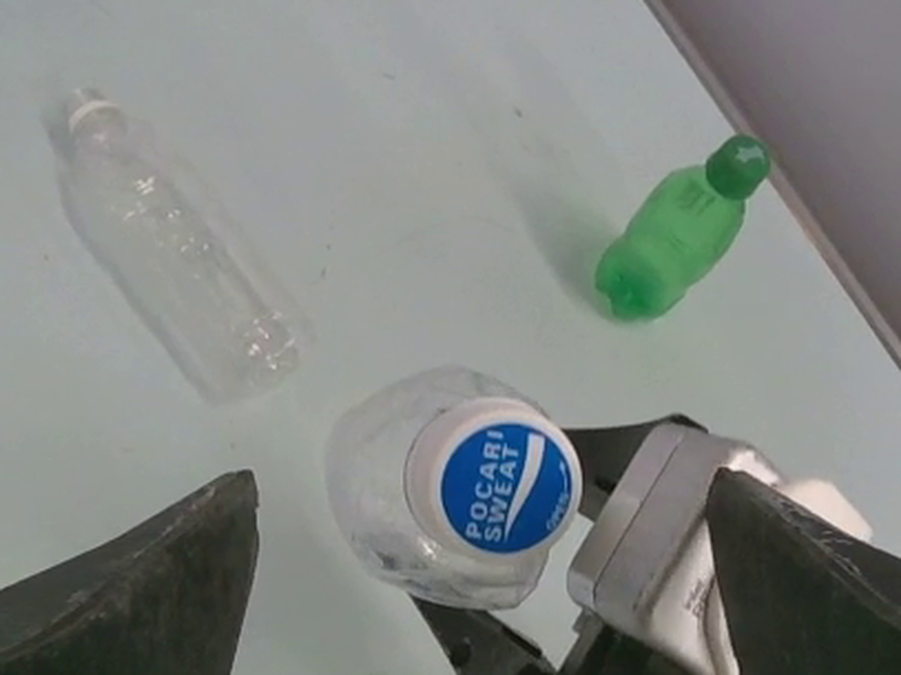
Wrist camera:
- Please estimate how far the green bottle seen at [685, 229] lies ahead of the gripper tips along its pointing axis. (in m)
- 0.327 m
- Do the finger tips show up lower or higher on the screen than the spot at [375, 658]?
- higher
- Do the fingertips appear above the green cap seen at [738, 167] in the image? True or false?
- false
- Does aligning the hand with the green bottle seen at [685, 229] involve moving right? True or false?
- true
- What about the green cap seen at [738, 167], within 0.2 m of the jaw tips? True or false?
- false
